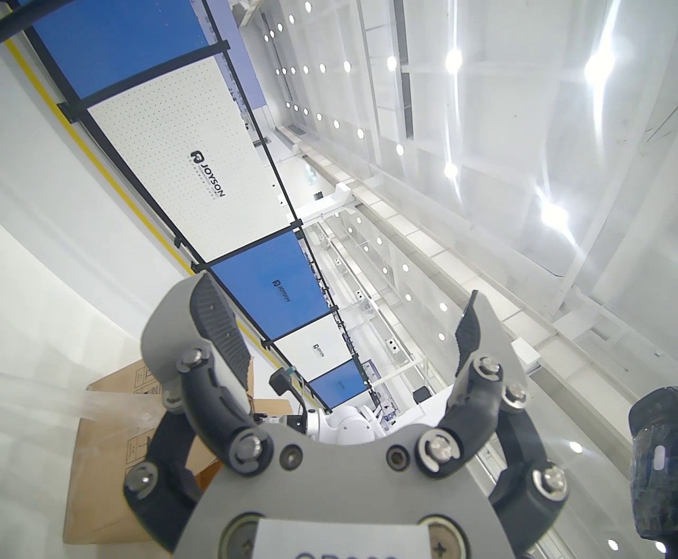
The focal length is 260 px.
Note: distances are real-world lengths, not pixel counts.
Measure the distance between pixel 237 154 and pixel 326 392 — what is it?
457.4 cm

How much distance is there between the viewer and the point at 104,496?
0.925 feet

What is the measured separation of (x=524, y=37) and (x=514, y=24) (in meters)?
0.214

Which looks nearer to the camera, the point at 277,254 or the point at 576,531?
the point at 277,254

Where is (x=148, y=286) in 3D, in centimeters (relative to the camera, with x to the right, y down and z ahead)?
(-137.1, 4.6, 171.8)

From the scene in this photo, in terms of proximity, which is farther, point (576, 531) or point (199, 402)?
point (576, 531)

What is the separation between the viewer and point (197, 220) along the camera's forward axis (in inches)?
88.53

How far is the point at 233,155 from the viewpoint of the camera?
203.6 cm

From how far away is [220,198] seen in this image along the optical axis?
2210 mm

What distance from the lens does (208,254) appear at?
8.249 feet

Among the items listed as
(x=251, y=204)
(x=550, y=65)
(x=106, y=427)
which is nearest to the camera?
(x=106, y=427)

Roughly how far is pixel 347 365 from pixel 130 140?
4.376 m

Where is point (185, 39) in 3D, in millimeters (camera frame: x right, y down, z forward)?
(-1021, -1532, 1486)

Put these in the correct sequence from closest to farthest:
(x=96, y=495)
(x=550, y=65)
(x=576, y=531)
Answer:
(x=96, y=495)
(x=550, y=65)
(x=576, y=531)

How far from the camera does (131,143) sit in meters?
1.712

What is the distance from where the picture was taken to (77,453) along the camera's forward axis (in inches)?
12.53

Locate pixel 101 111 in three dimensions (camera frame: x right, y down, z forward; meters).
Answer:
(-1.612, -1.114, 1.534)

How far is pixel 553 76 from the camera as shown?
2.822 metres

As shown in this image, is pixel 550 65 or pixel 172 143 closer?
pixel 172 143

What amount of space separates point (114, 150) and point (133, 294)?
107.6cm

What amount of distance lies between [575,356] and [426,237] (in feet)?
11.992

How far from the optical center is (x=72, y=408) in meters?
0.331

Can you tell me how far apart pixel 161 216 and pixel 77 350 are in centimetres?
211.1
